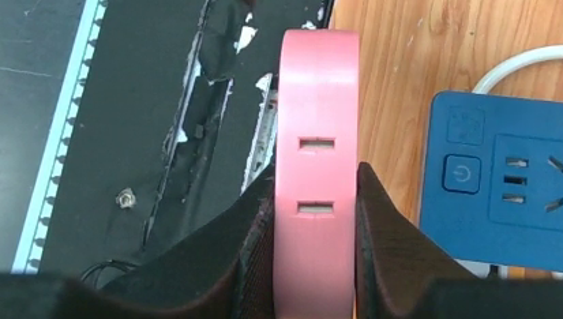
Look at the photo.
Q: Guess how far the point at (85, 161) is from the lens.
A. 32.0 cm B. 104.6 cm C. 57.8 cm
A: A.
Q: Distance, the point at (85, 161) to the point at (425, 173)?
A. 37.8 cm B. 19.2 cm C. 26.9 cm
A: B.
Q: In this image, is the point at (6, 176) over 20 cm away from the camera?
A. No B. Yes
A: B.
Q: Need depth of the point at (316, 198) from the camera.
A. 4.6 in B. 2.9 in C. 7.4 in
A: A.
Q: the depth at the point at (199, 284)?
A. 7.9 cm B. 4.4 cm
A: A.
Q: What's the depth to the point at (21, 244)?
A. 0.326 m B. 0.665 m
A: A.
